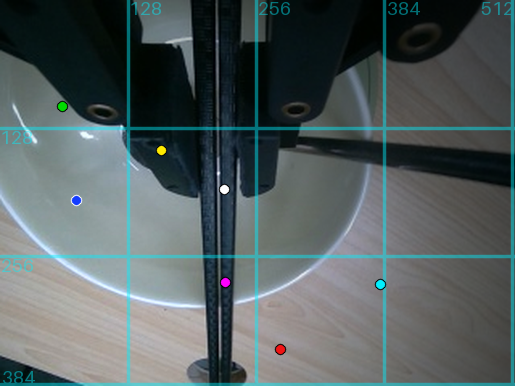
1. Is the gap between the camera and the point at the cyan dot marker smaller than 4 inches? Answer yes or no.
No
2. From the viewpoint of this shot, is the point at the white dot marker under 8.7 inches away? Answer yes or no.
Yes
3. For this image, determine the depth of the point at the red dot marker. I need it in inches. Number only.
10.6
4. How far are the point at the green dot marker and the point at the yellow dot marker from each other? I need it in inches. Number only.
3.3
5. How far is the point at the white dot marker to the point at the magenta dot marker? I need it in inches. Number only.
1.5
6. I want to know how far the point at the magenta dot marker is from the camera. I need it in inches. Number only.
4.6
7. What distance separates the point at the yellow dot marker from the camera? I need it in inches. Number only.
2.9
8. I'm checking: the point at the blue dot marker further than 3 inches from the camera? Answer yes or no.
Yes
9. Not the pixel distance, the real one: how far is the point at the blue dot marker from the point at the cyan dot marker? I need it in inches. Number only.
7.4
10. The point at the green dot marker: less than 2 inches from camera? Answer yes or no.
No
